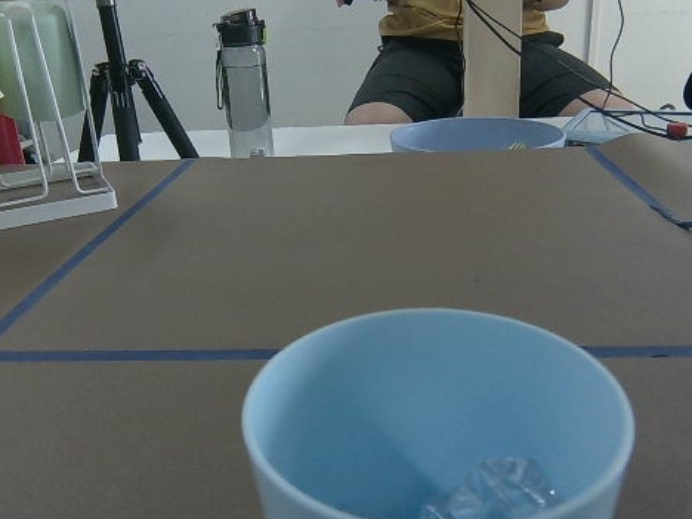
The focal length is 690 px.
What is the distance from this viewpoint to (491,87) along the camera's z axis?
1.233 m

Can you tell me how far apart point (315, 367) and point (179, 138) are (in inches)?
31.54

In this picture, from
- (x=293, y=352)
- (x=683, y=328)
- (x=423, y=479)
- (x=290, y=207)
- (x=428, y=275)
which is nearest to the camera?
(x=293, y=352)

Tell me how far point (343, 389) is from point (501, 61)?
1141mm

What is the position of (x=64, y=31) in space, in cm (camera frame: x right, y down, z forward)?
(-22.8, -18.4, 55.5)

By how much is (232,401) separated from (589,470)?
181 millimetres

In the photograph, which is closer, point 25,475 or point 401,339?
point 401,339

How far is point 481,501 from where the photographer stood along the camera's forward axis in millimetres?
161

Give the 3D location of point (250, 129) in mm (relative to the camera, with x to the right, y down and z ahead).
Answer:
(-145, -198, 1045)

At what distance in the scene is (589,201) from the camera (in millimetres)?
522

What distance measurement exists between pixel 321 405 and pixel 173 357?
18.3 centimetres

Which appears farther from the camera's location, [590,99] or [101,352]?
[590,99]

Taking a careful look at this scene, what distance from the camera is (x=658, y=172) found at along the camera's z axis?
58.2 centimetres

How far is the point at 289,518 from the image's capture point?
118 mm

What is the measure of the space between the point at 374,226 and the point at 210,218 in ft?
0.428

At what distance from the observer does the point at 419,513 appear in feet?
0.593

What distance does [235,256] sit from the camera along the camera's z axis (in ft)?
1.492

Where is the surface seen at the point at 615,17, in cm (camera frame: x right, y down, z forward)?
(93.9, -84.4, 238.5)

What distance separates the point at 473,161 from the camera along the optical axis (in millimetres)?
650

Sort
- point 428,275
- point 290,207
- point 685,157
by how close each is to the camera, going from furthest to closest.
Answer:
point 685,157 > point 290,207 > point 428,275

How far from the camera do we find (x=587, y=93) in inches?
55.25

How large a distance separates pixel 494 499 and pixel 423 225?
1.130 feet

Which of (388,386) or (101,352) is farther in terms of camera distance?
(101,352)
